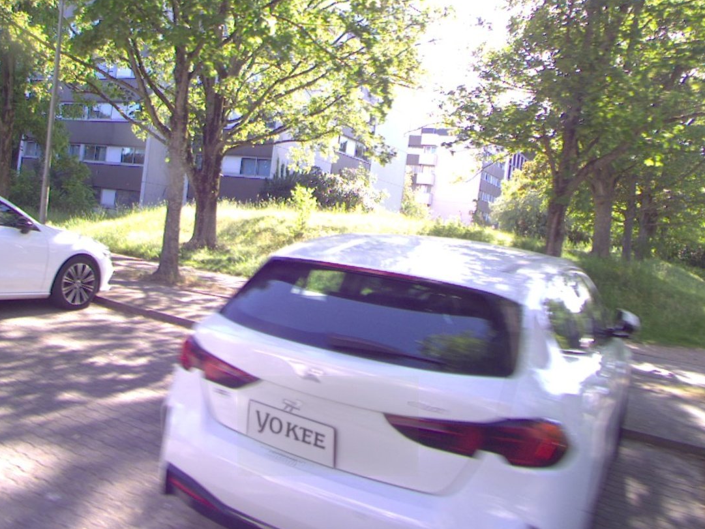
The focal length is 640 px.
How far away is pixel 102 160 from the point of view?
146 ft

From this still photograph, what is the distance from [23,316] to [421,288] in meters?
6.10

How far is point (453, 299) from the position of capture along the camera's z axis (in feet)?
8.06

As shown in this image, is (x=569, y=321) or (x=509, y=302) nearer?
(x=509, y=302)

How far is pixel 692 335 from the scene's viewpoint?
13654 mm

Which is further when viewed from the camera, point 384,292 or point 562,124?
point 562,124

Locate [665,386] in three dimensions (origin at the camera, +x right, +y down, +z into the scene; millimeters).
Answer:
(3632, 1357, 7934)

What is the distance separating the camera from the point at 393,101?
34.6 feet

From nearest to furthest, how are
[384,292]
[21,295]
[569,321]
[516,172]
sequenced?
[384,292], [569,321], [21,295], [516,172]

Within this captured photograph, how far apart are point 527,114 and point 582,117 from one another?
101 centimetres

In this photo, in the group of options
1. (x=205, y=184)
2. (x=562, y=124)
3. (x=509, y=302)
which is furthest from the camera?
(x=205, y=184)

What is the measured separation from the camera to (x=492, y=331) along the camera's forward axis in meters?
2.33

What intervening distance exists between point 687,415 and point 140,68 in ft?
49.1

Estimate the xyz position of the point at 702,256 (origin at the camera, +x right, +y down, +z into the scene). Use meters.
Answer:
(29.48, -0.71, 57.38)

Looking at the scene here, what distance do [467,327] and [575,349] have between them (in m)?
0.78

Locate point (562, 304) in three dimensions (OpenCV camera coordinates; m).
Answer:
(0.93, 0.17, 2.98)

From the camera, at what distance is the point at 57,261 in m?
7.46

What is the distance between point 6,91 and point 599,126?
1895 centimetres

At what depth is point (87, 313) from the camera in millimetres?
7749

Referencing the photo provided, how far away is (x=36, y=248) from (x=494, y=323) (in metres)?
6.36

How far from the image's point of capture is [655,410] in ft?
21.0

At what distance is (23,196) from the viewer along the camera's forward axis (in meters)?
26.9

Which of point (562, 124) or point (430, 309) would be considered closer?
point (430, 309)
